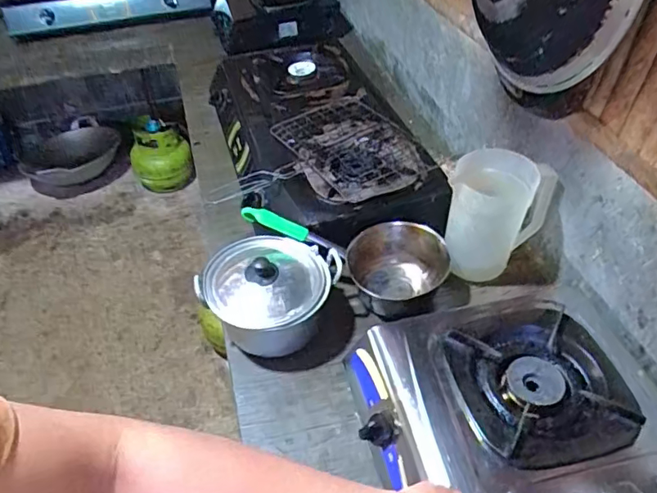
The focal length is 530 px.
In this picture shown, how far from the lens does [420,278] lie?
39.43 inches

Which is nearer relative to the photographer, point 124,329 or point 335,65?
point 335,65

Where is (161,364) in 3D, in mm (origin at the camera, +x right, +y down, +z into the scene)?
(-538, 378, 1660)

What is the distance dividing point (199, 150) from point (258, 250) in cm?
47.1

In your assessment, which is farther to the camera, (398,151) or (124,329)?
(124,329)

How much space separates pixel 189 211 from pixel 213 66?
646 millimetres

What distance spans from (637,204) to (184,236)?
156.3cm

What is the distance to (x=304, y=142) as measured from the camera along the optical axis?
1104mm

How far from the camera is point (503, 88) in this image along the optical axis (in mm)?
1026

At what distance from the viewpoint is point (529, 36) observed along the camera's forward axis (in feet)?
2.576

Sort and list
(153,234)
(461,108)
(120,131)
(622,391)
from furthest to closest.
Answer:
(120,131) → (153,234) → (461,108) → (622,391)

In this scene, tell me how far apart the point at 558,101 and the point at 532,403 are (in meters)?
0.487

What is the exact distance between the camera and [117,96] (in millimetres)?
2108

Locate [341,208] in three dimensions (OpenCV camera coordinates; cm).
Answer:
(2.3, -7.1, 98.7)

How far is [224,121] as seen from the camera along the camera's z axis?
4.491 feet

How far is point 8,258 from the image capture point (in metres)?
1.947

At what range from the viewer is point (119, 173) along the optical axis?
2.204 meters

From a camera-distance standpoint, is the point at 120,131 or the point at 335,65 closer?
the point at 335,65

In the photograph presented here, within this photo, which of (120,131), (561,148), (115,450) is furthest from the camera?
(120,131)

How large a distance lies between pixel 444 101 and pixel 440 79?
5.5cm

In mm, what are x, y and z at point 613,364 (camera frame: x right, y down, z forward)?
(386, 160, 744)

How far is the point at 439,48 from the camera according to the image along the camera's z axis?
126.6cm

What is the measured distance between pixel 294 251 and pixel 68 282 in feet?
4.462
